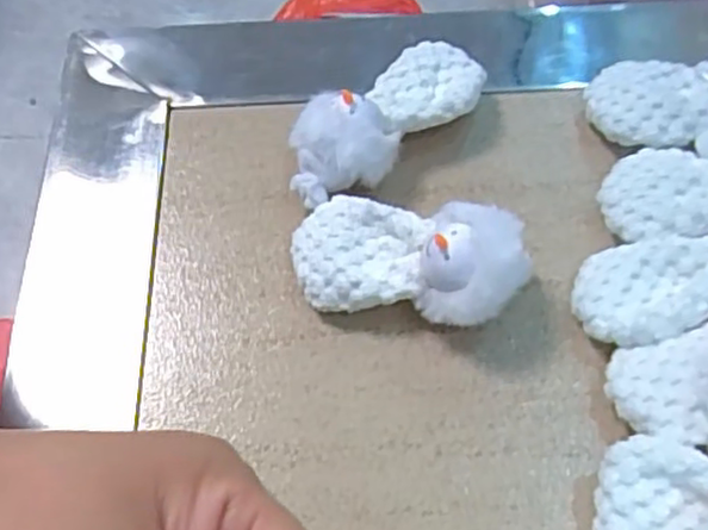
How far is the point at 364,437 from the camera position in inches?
10.49

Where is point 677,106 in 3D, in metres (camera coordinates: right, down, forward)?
(0.123, -0.060, 0.303)

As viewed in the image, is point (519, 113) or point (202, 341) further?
point (519, 113)

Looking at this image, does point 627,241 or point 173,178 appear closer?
point 627,241

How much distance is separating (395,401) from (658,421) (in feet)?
0.28

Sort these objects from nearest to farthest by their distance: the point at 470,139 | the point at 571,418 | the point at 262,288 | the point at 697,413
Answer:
the point at 697,413, the point at 571,418, the point at 262,288, the point at 470,139

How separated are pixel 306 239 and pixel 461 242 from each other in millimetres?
59

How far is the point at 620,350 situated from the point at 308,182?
12.6 cm

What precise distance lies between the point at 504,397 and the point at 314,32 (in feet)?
0.61

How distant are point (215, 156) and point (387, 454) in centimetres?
14.2

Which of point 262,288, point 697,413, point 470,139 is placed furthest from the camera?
point 470,139

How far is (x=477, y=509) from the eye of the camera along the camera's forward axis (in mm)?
254

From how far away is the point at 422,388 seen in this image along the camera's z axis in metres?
0.27

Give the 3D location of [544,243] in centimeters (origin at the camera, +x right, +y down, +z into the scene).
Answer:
(7.2, -0.8, 30.2)

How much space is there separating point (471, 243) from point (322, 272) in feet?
0.18

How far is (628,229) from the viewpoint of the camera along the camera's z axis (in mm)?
287

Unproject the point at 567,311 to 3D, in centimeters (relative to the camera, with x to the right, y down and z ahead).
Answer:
(7.7, 1.7, 28.6)

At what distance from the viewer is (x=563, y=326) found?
28.4cm

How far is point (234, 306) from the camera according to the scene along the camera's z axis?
29.2 cm

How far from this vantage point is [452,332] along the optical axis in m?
0.28

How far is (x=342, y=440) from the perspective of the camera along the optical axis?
0.871ft

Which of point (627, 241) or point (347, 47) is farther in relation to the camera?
point (347, 47)

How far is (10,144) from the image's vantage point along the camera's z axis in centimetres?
120.8
